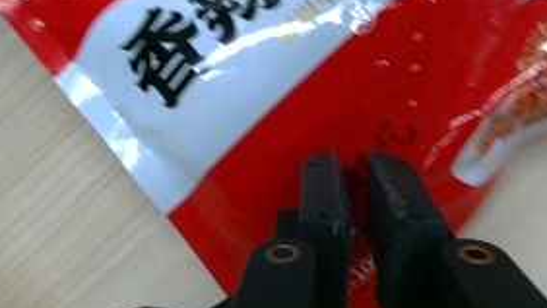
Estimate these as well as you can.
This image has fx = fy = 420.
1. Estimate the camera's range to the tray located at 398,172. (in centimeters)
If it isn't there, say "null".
null
